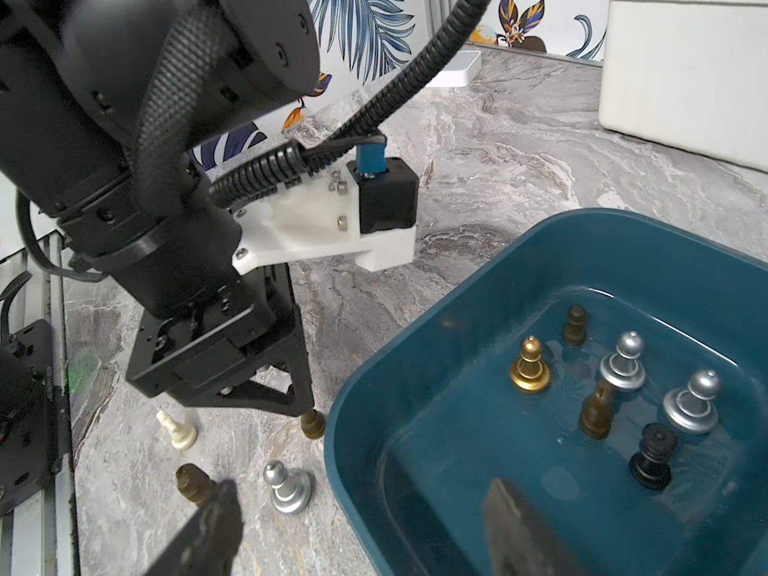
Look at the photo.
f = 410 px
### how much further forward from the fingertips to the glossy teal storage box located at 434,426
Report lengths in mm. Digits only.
131

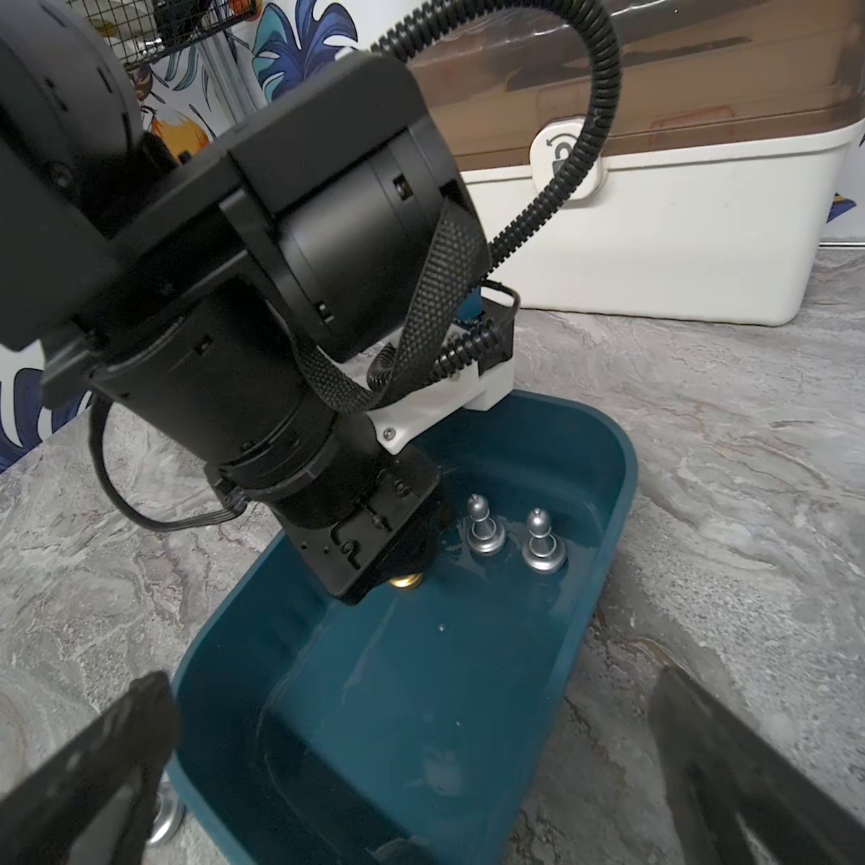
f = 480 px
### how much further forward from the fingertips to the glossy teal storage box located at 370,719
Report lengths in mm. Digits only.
98

